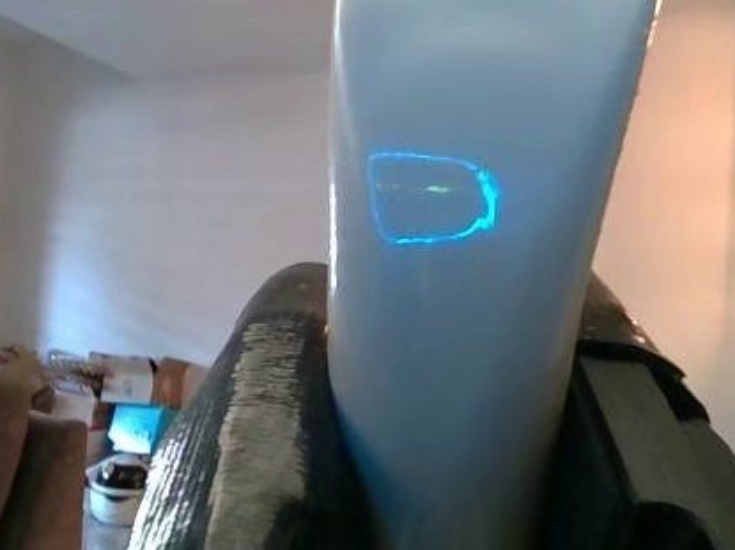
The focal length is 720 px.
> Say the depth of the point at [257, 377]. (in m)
0.066 m
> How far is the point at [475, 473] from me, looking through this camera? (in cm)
6.3 cm
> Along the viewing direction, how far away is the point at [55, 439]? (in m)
0.991 m
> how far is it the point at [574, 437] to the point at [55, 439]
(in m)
1.058 m
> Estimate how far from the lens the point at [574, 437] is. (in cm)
6.5 cm
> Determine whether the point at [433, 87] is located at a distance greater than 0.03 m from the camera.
yes
